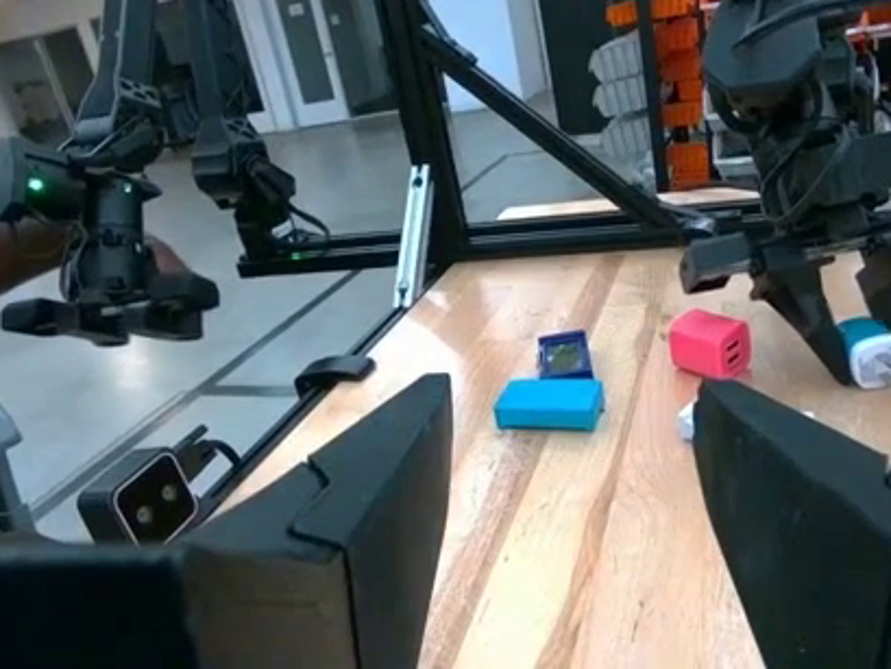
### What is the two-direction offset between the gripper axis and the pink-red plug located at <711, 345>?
4.6 inches right, 5.2 inches down.

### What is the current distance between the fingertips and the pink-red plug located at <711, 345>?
Roughly 13.5 inches.

